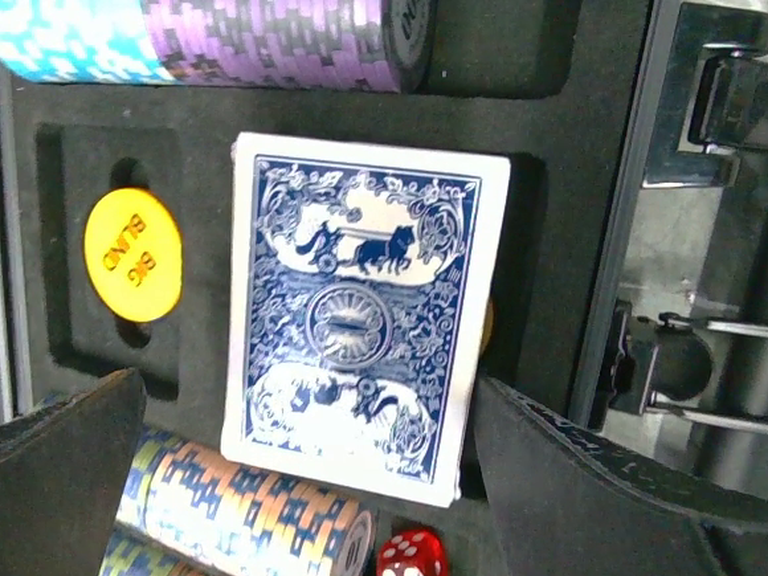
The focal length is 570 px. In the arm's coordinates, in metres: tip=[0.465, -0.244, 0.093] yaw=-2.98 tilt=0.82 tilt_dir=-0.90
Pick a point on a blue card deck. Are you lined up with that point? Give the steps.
Blue card deck: at (359, 311)
Where the gripper would land, going straight down: (312, 385)
Offset right in the picture ≈ 0.012 m
Offset up in the picture ≈ 0.020 m
Picture right, in the arm's axes = (cos(yaw), sin(yaw)) = (cos(-2.98), sin(-2.98)) = (-0.987, -0.161)
Picture up, in the arm's axes = (-sin(yaw), cos(yaw)) = (0.161, -0.987)
Move = offset right × picture right + offset up × picture up = 0.012 × (-0.987, -0.161) + 0.020 × (0.161, -0.987) = (-0.009, -0.022) m
Target = tip + move = (0.465, -0.244) + (-0.009, -0.022) = (0.456, -0.266) m
Distance to move = √((-0.009)² + (-0.022)²) = 0.024 m
Lined up (within 0.02 m)? 0.024 ≥ 0.02, so no
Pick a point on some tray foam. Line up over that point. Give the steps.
Tray foam: at (551, 131)
Where the gripper would land, going straight down: (312, 385)
Offset right in the picture ≈ 0.054 m
Offset up in the picture ≈ 0.063 m
Picture right, in the arm's axes = (cos(yaw), sin(yaw)) = (cos(-2.98), sin(-2.98)) = (-0.987, -0.161)
Picture up, in the arm's axes = (-sin(yaw), cos(yaw)) = (0.161, -0.987)
Move = offset right × picture right + offset up × picture up = 0.054 × (-0.987, -0.161) + 0.063 × (0.161, -0.987) = (-0.043, -0.071) m
Target = tip + move = (0.465, -0.244) + (-0.043, -0.071) = (0.422, -0.315) m
Distance to move = √((-0.043)² + (-0.071)²) = 0.083 m
Lined up to begin with (within 0.02 m)? 0.083 ≥ 0.02, so no
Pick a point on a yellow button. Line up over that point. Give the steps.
Yellow button: at (133, 254)
Where the gripper would land, going straight down: (312, 385)
Offset right in the picture ≈ -0.090 m
Offset up in the picture ≈ 0.029 m
Picture right, in the arm's axes = (cos(yaw), sin(yaw)) = (cos(-2.98), sin(-2.98)) = (-0.987, -0.161)
Picture up, in the arm's axes = (-sin(yaw), cos(yaw)) = (0.161, -0.987)
Move = offset right × picture right + offset up × picture up = -0.090 × (-0.987, -0.161) + 0.029 × (0.161, -0.987) = (0.093, -0.014) m
Target = tip + move = (0.465, -0.244) + (0.093, -0.014) = (0.558, -0.258) m
Distance to move = √(0.093² + (-0.014)²) = 0.094 m
Lined up to begin with (within 0.02 m)? 0.094 ≥ 0.02, so no
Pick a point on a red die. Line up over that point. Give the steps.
Red die: at (413, 567)
Where the gripper would land, going straight down: (312, 385)
Offset right in the picture ≈ 0.021 m
Offset up in the picture ≈ -0.063 m
Picture right, in the arm's axes = (cos(yaw), sin(yaw)) = (cos(-2.98), sin(-2.98)) = (-0.987, -0.161)
Picture up, in the arm's axes = (-sin(yaw), cos(yaw)) = (0.161, -0.987)
Move = offset right × picture right + offset up × picture up = 0.021 × (-0.987, -0.161) + (-0.063) × (0.161, -0.987) = (-0.031, 0.059) m
Target = tip + move = (0.465, -0.244) + (-0.031, 0.059) = (0.434, -0.185) m
Distance to move = √((-0.031)² + 0.059²) = 0.067 m
Lined up to begin with (within 0.02 m)? 0.067 ≥ 0.02, so no
